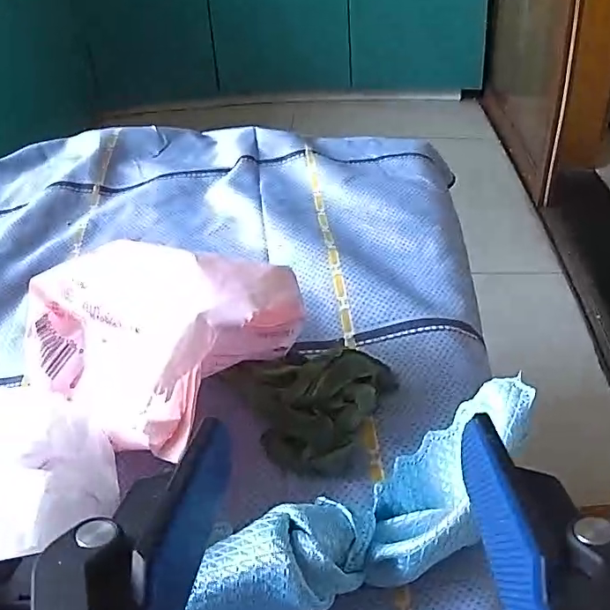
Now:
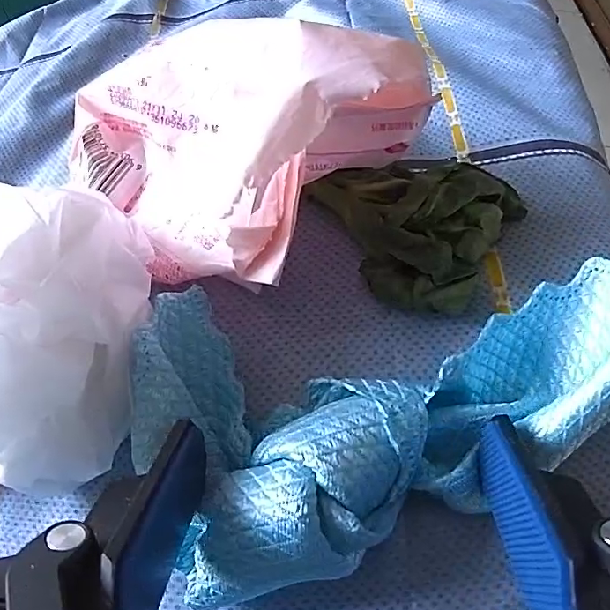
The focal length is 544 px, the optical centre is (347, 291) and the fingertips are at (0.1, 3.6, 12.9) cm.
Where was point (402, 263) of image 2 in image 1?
[291, 436]
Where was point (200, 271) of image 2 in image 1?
[127, 445]
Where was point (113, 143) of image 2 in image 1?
[60, 328]
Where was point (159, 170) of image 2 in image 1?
[96, 359]
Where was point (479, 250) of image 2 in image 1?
[355, 421]
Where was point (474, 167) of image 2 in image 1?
[355, 351]
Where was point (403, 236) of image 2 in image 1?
[292, 414]
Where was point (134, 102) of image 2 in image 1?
[75, 299]
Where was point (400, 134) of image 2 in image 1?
[280, 340]
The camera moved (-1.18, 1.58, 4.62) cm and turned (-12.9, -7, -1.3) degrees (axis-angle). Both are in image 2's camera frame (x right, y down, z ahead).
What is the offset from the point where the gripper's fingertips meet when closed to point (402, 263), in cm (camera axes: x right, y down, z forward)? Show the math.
Match in image 1: (291, 436)
Lens distortion: too large to triangulate
Estimated depth ≈ 15.1 cm
Right of the camera = (x - centre x) * depth / focal length = (402 - 347) * 15.1 / 544 = 1.5 cm
Down from the camera = (y - centre y) * depth / focal length = (263 - 291) * 15.1 / 544 = -0.8 cm
From the fingertips = (right, down, depth) - fingertips = (1.5, -0.8, 15.1) - (0.1, 3.6, 12.9) = (1.4, -4.4, 2.2) cm
Would the fingertips close on that exact spot? no
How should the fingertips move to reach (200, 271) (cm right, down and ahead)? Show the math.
Match in image 1: (127, 445)
Lens distortion: too large to triangulate
Estimated depth ≈ 14.1 cm
Right of the camera = (x - centre x) * depth / focal length = (200 - 347) * 14.1 / 544 = -3.8 cm
Down from the camera = (y - centre y) * depth / focal length = (271 - 291) * 14.1 / 544 = -0.5 cm
From the fingertips = (right, down, depth) - fingertips = (-3.8, -0.5, 14.1) - (0.1, 3.6, 12.9) = (-3.9, -4.1, 1.2) cm
Would the fingertips close on that exact spot? no
